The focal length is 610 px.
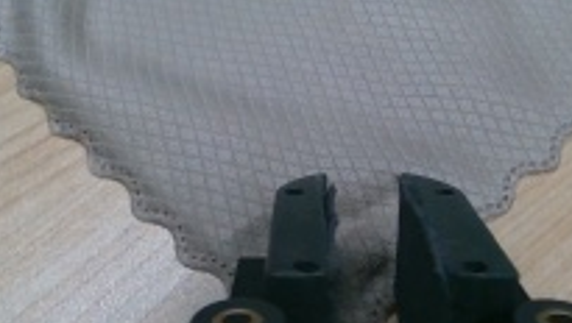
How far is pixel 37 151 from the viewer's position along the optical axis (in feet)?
0.412

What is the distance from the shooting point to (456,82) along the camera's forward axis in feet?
0.426

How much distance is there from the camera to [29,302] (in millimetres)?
110

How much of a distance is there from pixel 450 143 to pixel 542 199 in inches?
0.82

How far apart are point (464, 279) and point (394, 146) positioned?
54 mm

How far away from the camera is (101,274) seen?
4.41 inches

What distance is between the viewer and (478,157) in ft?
0.397

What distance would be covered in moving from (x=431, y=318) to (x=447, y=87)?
6.6 centimetres

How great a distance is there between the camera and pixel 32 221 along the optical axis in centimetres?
11.8

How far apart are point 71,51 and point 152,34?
0.060 ft

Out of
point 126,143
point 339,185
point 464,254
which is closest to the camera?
point 464,254

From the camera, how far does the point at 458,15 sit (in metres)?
0.139

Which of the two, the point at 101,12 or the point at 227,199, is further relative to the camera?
the point at 101,12

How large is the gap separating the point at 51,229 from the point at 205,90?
4.3 cm

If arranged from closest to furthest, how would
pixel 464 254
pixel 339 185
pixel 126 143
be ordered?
pixel 464 254, pixel 339 185, pixel 126 143

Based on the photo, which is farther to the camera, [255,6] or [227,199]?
[255,6]

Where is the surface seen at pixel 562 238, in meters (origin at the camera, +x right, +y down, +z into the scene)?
(0.052, 0.015, 0.112)

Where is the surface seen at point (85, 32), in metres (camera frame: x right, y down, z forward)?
(-0.046, -0.030, 0.141)

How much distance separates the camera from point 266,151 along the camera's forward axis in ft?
0.406

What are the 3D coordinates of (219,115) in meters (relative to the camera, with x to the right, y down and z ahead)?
(-0.014, -0.010, 0.129)

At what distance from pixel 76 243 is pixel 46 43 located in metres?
0.051

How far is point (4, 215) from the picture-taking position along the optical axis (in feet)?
0.389
